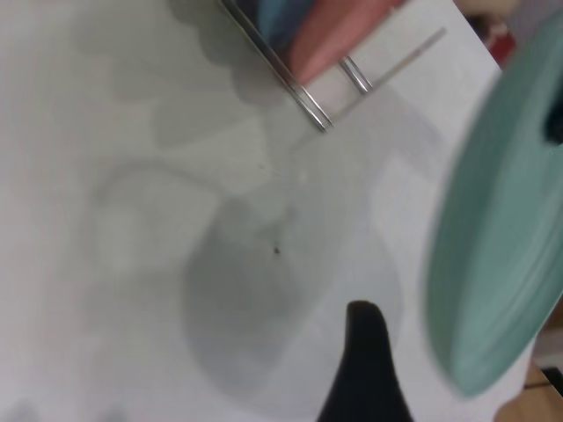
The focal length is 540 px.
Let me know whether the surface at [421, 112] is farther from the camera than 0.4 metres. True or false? True
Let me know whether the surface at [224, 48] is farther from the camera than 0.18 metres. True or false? True
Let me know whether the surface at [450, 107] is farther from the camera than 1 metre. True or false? False
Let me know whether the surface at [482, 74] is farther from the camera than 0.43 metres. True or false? True
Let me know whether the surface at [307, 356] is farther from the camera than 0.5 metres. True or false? False
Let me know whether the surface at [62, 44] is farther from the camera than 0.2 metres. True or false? True
